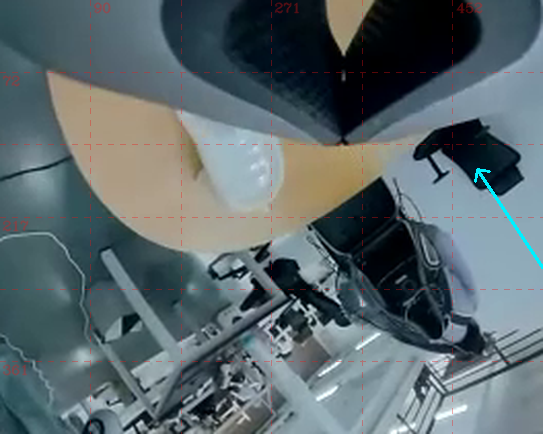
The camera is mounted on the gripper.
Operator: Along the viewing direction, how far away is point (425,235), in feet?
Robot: about 3.6 feet
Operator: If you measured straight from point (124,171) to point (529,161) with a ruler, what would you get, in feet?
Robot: about 9.1 feet
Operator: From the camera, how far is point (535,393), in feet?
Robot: about 13.5 feet
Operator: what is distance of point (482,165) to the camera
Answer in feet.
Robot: about 7.0 feet
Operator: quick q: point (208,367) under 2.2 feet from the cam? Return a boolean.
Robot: false
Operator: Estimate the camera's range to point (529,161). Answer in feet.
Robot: about 6.6 feet
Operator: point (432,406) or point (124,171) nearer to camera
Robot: point (124,171)
